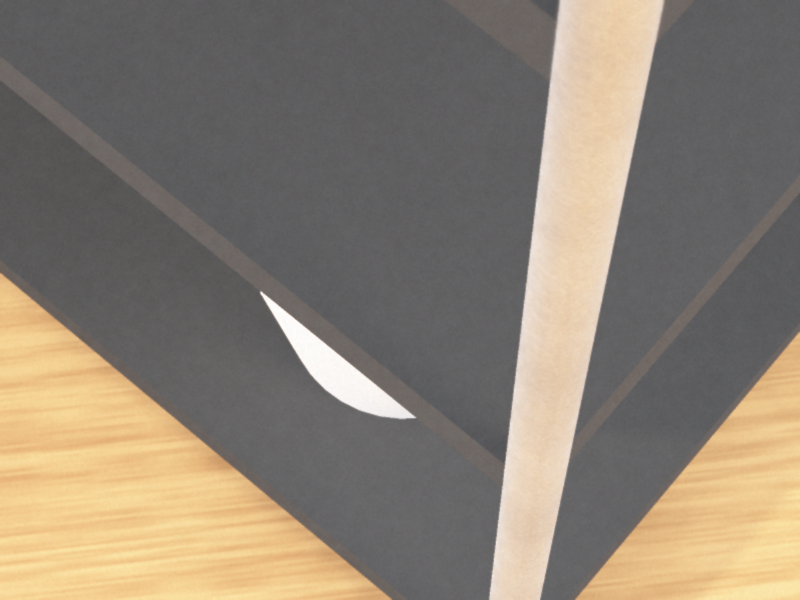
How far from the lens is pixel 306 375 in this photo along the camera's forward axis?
0.63 m

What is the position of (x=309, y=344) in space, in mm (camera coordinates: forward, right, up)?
(572, -20, -10)

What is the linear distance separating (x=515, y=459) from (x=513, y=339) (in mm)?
42

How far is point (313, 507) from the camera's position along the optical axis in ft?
2.04

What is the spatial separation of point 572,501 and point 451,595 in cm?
3.7

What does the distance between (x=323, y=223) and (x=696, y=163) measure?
6.7cm

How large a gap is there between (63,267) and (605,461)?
0.14 meters

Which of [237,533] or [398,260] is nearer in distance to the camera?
[398,260]

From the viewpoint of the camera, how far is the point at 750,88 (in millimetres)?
463

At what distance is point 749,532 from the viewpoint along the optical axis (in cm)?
63.6

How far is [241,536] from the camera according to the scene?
2.090 ft

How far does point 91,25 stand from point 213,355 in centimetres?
18.0

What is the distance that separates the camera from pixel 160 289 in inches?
25.25

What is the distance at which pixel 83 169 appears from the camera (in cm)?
65.2

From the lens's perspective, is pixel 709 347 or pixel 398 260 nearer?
pixel 398 260

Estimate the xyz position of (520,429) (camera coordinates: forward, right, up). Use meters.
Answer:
(0.393, 0.018, -0.020)

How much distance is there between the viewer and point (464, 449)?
453 mm

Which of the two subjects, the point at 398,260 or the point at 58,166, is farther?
the point at 58,166

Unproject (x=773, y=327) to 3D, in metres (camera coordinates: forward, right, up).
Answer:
(0.637, 0.093, -0.007)

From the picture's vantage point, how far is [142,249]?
2.115ft

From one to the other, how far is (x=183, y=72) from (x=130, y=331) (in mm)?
182
